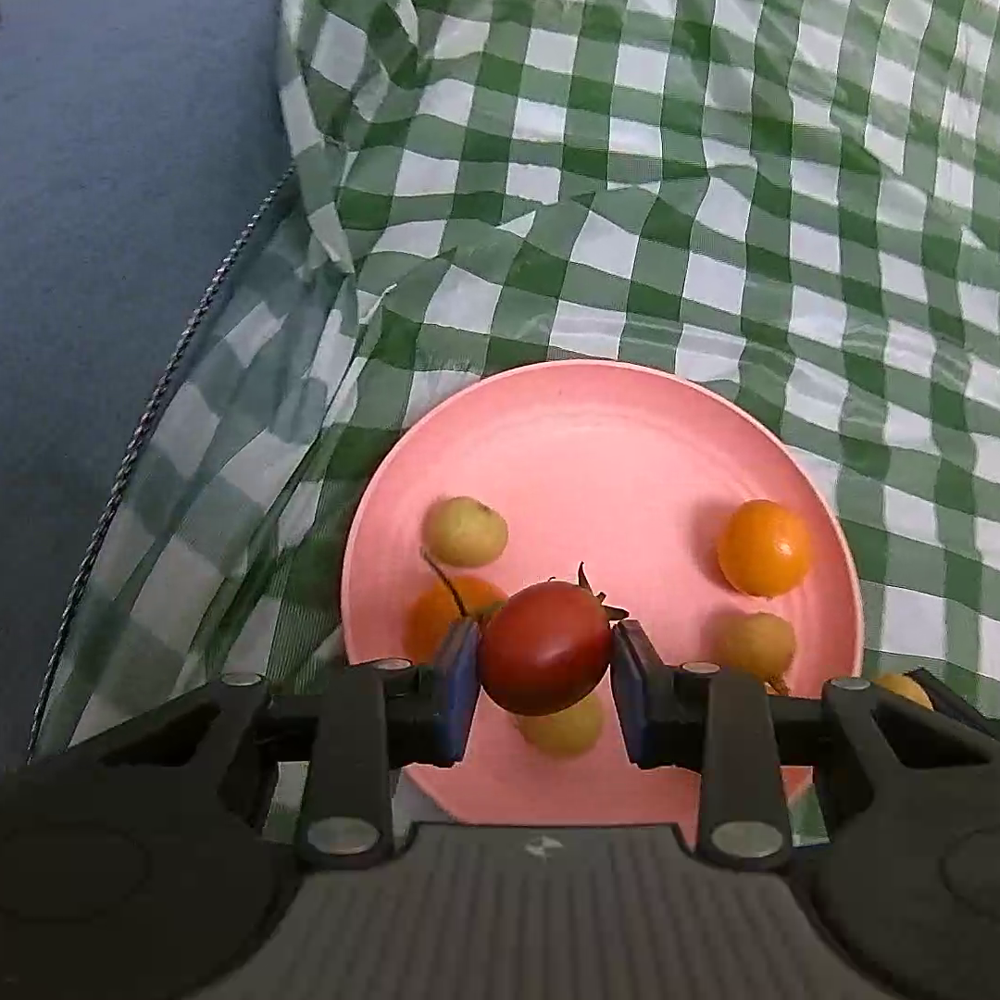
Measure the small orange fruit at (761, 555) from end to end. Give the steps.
Physical size ≈ 3.7 cm
Edge pixels: (743, 593), (786, 508)
Size in pixels = √((786 - 743)² + (593 - 508)²) = 95 px
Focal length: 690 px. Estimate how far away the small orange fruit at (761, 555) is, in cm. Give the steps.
Distance from the camera = focal length · physical size / size in pixels = 690 · 3.7 / 95 = 26.9 cm
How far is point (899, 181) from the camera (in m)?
0.381
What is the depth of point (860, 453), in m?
0.321
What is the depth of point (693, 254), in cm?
35.8
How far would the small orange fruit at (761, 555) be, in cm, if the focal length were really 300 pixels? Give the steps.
Distance from the camera = focal length · physical size / size in pixels = 300 · 3.7 / 95 = 11.7 cm
